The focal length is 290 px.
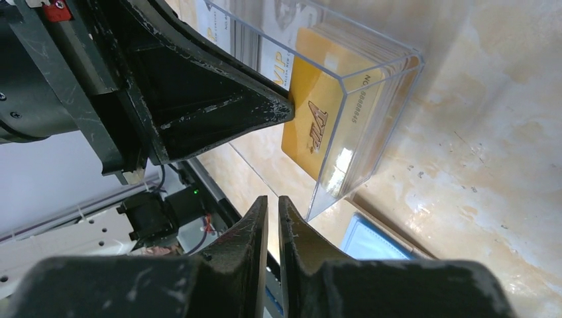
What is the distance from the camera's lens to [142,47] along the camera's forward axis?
124 mm

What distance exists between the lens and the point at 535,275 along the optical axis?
13.8cm

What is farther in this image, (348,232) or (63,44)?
(348,232)

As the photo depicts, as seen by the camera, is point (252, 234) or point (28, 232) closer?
point (252, 234)

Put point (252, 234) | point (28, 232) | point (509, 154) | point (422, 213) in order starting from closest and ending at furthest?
point (252, 234)
point (509, 154)
point (422, 213)
point (28, 232)

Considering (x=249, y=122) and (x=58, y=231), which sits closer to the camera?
(x=249, y=122)

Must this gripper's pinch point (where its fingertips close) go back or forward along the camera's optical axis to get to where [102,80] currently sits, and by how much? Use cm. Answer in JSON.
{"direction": "back", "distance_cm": 3.3}

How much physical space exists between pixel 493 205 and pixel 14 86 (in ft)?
0.73

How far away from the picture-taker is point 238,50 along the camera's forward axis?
226mm

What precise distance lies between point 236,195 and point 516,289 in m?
0.33

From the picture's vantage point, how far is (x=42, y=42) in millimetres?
101

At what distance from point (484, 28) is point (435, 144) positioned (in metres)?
0.06

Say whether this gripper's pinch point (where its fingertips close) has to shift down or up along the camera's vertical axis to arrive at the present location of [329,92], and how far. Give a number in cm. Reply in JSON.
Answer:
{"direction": "up", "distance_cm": 5.6}

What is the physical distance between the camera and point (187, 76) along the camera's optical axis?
0.467 ft

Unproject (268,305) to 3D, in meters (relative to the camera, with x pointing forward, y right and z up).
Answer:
(0.477, -0.021, -0.241)

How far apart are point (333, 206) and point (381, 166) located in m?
0.07

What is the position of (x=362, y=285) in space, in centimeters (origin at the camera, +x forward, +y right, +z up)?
(3.2, 0.9, -1.4)

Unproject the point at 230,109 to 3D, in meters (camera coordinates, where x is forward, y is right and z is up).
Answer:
(0.163, -0.029, 0.029)

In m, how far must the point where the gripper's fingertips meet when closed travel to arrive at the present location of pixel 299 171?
0.12

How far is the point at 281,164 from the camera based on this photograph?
0.945 feet

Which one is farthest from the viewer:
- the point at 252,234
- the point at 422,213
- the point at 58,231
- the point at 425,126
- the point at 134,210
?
the point at 134,210

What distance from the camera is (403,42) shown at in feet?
0.48

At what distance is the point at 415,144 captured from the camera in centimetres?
16.3

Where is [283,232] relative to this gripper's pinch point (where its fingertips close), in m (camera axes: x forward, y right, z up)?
(-0.048, 0.005, -0.005)

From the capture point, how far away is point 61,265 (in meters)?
0.03

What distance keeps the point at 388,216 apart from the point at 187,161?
0.44 m

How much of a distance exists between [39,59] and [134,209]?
40.4 cm
